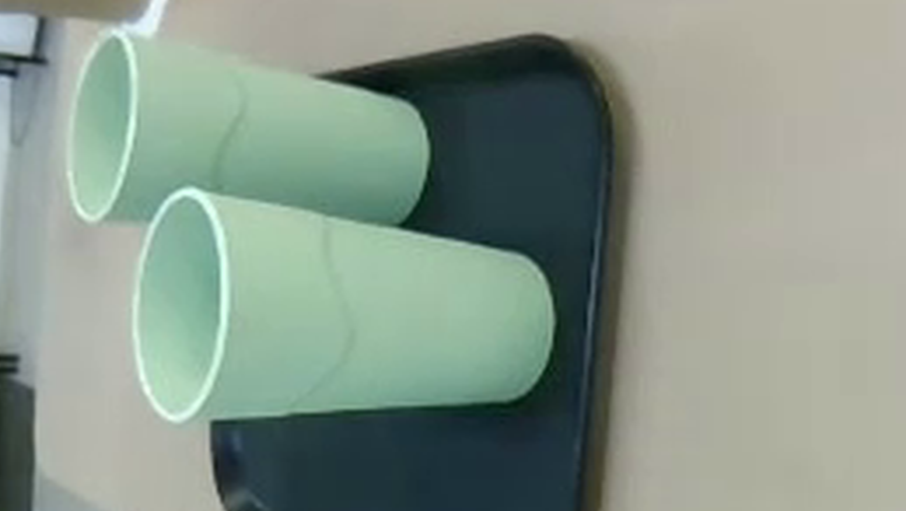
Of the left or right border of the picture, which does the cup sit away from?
Right
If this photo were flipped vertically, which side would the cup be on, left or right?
Left
